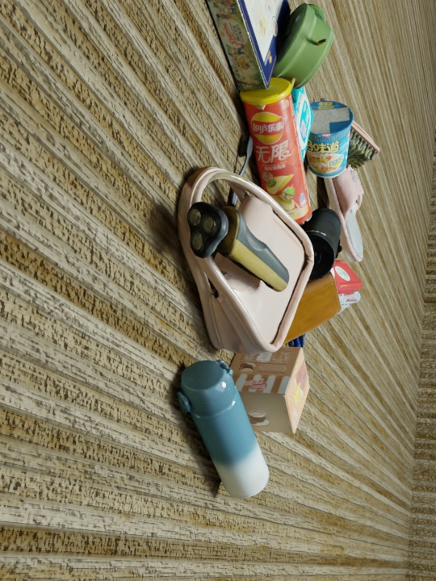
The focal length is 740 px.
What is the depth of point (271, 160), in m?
1.04
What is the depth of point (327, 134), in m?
1.27
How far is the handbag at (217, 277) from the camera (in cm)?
92.6
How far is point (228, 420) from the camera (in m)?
0.88
